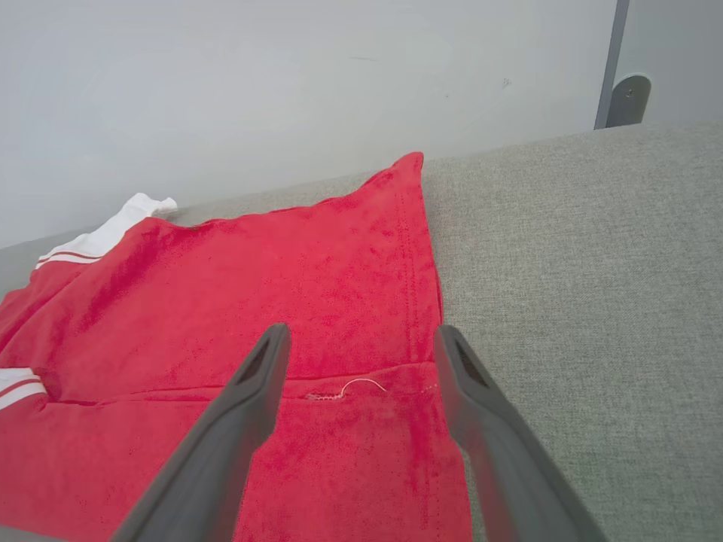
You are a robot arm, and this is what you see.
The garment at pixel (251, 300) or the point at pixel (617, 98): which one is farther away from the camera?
the point at pixel (617, 98)
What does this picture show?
A red garment with white striped trim lies partly folded on a grey surface in front of a pale wall or panel, with two dark gripper fingers in the foreground.
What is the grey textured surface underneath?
A red cloth item with white trim
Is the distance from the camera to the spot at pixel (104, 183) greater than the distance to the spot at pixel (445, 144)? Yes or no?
yes
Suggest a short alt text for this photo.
Gripper over red and white garment
